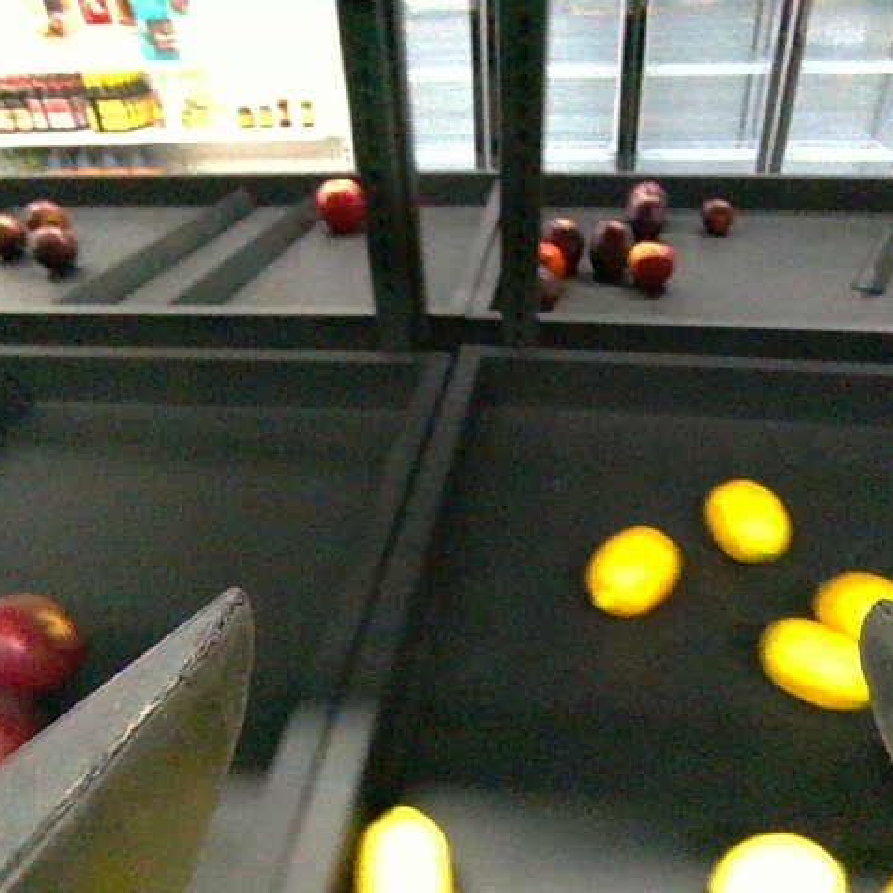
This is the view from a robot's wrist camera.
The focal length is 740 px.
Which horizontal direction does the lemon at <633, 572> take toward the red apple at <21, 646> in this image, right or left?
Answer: left
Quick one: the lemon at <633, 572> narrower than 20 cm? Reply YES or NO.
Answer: YES
